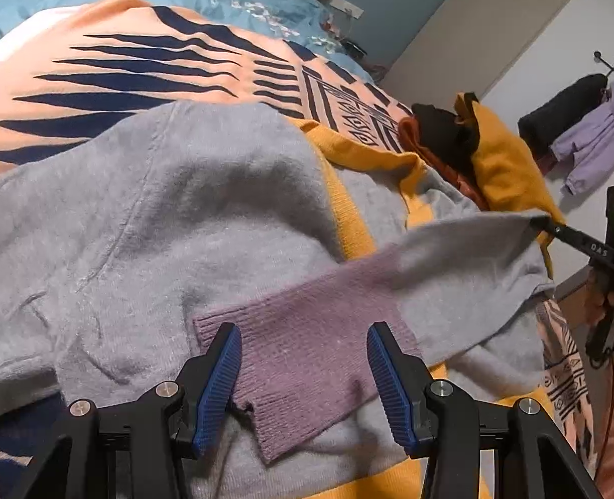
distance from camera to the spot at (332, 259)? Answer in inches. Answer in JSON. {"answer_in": 7.2}
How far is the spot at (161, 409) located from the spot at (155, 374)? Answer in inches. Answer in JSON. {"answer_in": 1.4}
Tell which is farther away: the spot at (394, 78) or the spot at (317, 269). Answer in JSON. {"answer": "spot at (394, 78)"}
